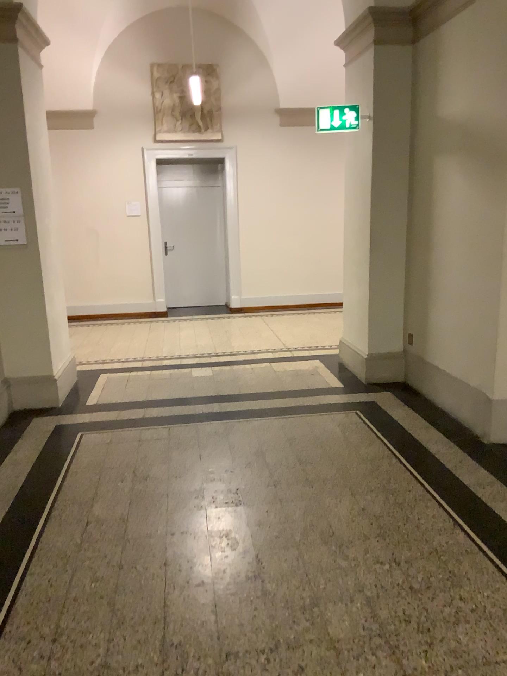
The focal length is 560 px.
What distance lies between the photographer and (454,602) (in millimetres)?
2184

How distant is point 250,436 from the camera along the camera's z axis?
385 centimetres

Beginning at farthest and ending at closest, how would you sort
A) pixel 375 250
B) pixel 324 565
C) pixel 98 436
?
pixel 375 250 → pixel 98 436 → pixel 324 565

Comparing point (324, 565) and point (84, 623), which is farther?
point (324, 565)

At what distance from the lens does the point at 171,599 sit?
2248mm

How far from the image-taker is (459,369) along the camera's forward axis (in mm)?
3971

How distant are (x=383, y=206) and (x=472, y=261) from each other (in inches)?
48.8

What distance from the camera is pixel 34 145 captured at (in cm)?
438

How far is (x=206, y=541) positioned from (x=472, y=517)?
1.32 meters

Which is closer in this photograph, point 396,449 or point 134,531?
point 134,531

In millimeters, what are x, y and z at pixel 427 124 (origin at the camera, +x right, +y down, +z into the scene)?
(1353, -1592, 4309)

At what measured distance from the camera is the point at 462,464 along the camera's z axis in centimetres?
332

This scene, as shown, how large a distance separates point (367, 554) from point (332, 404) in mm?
1981

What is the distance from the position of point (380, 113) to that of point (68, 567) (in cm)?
402

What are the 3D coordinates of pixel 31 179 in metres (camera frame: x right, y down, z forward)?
(-1.72, -1.18, 4.36)

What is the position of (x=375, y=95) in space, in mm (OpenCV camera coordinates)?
(1011, -1943, 4609)

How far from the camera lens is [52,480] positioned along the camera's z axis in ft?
10.8

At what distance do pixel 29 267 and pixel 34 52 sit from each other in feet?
5.44

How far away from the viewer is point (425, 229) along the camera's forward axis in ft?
14.8

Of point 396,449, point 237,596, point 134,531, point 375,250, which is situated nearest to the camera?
point 237,596

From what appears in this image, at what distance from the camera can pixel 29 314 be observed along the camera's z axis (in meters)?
4.53

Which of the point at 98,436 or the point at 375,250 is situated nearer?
the point at 98,436

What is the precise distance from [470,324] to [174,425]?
2.19 m
